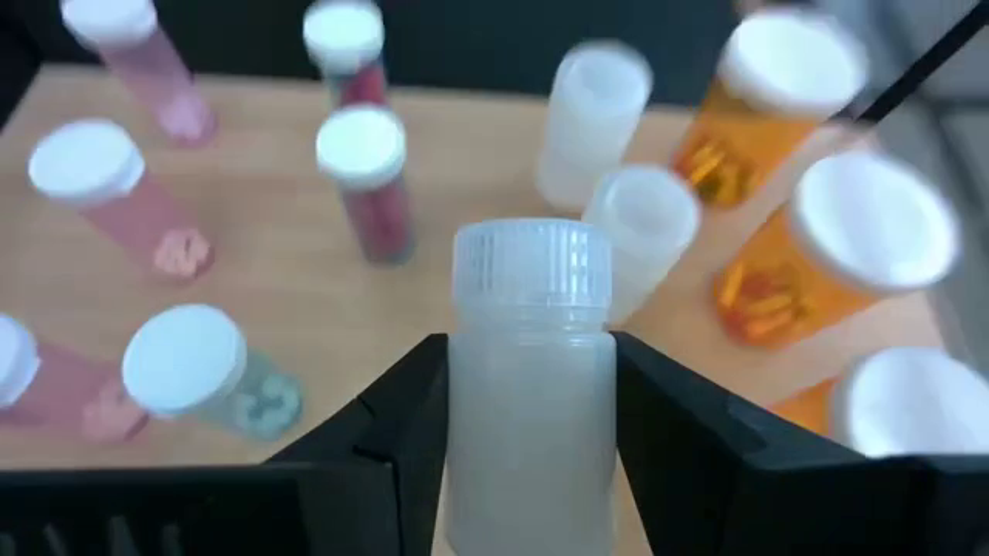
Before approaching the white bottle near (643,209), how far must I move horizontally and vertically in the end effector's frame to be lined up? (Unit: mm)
The gripper should go 34 millimetres right and 23 millimetres up.
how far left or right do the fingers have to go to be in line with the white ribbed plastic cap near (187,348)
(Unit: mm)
My estimate is 84 millimetres left.
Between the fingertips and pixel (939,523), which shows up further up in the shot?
In the shot, the fingertips appear further up.
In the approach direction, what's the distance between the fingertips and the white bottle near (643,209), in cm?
Approx. 4.6 centimetres.
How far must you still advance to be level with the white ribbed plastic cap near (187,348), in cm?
1.1 centimetres forward.
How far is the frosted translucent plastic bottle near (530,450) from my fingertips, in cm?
Close to 2.4 centimetres.
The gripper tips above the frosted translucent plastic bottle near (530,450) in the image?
Yes.
